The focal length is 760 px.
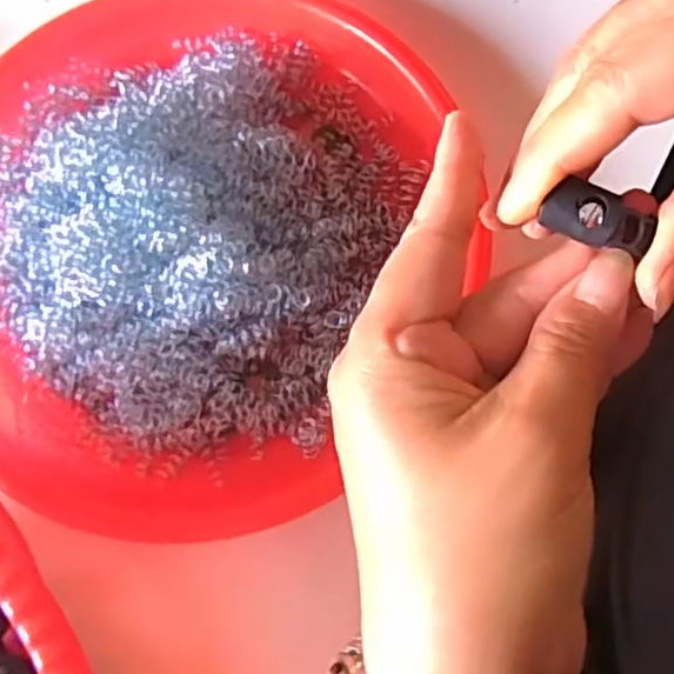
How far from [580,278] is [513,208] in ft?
0.081

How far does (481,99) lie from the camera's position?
1.067ft

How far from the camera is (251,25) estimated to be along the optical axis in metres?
0.331

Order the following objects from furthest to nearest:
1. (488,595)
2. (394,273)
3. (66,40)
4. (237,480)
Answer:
1. (66,40)
2. (237,480)
3. (394,273)
4. (488,595)

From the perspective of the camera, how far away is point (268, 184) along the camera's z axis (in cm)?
29.6

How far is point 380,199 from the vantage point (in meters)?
0.314

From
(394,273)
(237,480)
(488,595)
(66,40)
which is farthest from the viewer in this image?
(66,40)

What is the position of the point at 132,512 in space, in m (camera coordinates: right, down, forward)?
(-0.073, 0.062, 0.286)

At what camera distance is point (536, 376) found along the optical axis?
17.0cm

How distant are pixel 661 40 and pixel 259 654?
251 millimetres

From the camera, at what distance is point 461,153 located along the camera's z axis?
0.642 ft

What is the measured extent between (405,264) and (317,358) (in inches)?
4.48

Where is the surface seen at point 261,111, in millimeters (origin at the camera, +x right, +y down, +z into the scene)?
(-31, -96, 317)

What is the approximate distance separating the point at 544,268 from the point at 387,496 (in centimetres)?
7.1

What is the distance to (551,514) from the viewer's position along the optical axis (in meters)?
0.153

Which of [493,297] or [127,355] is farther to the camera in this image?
[127,355]

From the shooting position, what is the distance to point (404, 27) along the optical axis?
33.4 centimetres

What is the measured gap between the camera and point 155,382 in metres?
0.294

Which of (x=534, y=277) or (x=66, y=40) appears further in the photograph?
(x=66, y=40)

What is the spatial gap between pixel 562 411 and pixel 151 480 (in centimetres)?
18.0

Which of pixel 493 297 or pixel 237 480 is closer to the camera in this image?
pixel 493 297

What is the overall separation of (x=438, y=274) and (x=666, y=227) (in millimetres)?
57

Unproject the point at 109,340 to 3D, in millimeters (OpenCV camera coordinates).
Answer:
(-86, 1, 299)
